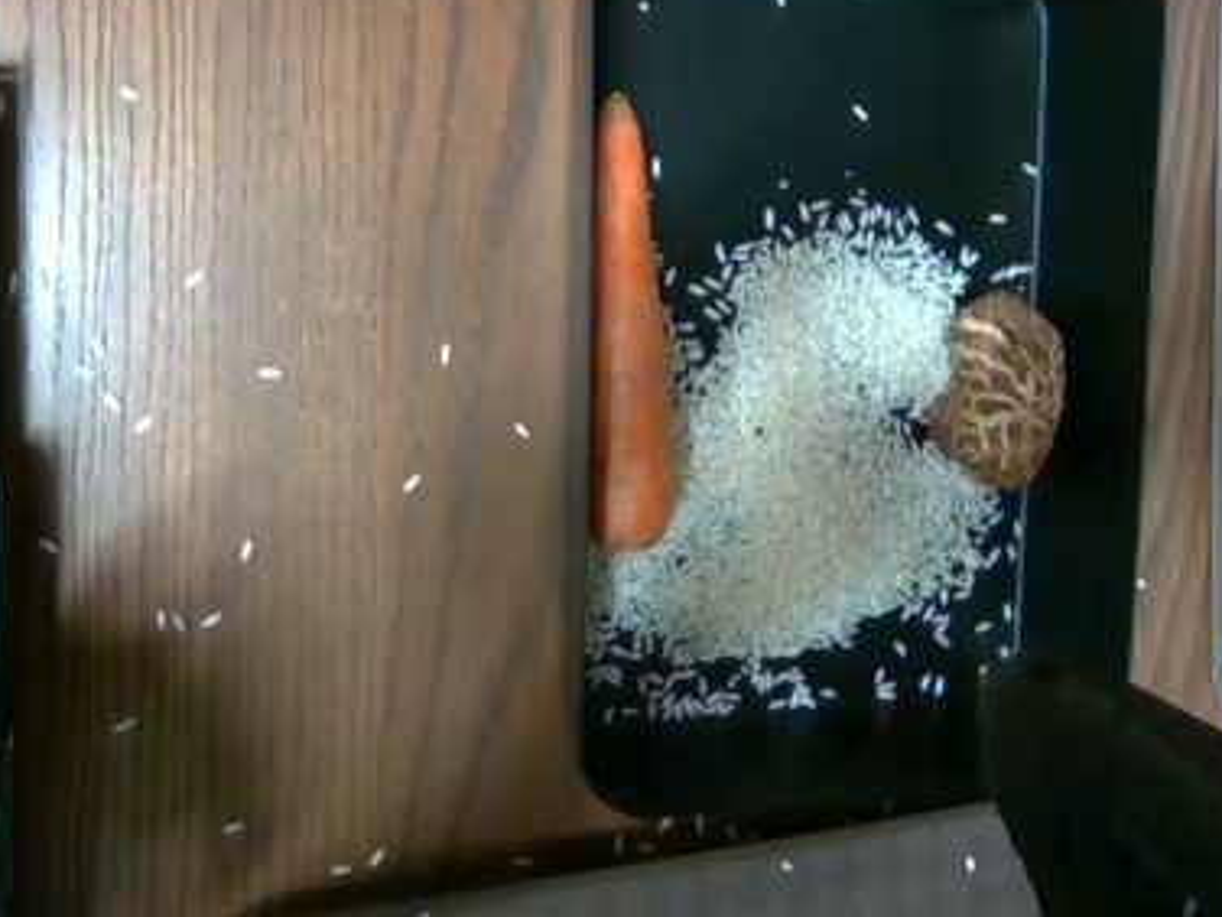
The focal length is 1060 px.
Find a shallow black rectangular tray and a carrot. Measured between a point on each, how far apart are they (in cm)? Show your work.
Shallow black rectangular tray: pixel (970, 11), depth ≈ 34.8 cm
Carrot: pixel (635, 443), depth ≈ 30.9 cm
Offset across the image ≈ 18.2 cm
Depth offset = 34.8 − 30.9 = 3.9 cm
Total distance = √(offset across the image² + depth offset²) = √(18.2² + 3.9²) = 18.6 cm
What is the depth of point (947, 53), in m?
0.35
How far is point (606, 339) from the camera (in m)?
0.31
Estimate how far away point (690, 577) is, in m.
0.34
